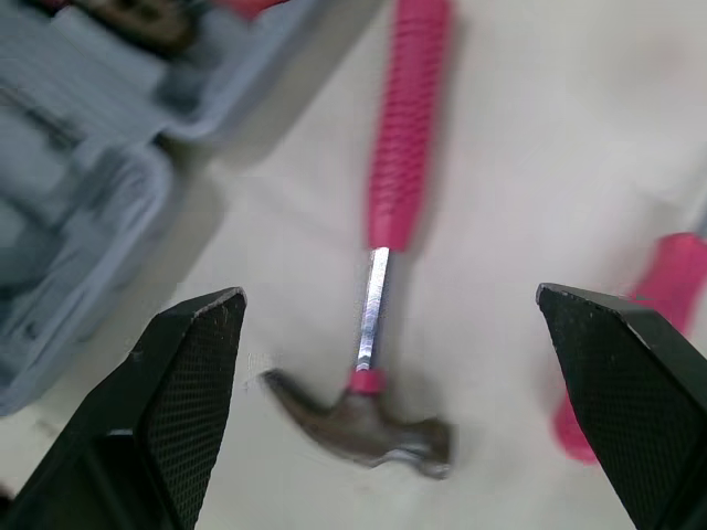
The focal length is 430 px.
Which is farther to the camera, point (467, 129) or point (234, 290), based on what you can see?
point (467, 129)

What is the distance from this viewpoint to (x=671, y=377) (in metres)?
0.06

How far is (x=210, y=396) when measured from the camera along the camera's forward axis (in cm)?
7.7

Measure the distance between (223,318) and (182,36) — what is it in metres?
0.13

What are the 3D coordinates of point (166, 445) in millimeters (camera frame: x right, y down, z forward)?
(-26, 26, 61)

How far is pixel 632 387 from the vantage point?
0.07 meters

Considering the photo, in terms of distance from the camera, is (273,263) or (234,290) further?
(273,263)

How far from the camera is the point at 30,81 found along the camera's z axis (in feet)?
0.55

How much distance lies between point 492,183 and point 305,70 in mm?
85

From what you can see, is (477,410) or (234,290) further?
(477,410)

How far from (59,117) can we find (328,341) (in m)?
0.14

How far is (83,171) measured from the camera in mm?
168

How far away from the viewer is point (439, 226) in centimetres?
16.3

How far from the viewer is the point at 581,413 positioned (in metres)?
0.08

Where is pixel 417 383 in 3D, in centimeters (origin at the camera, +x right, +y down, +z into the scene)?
(2.4, 4.4, 16.1)

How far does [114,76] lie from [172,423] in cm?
15.5

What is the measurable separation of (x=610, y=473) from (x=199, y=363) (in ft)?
0.24

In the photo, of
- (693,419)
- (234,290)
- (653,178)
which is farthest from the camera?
(653,178)

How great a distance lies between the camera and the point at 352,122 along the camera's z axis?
0.17 meters

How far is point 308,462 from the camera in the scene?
0.531 feet

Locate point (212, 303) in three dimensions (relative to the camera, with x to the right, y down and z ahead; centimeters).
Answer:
(-2.7, 0.7, 8.4)

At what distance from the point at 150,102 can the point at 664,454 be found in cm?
18.3

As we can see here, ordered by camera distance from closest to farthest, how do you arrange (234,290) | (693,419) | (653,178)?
(693,419)
(234,290)
(653,178)
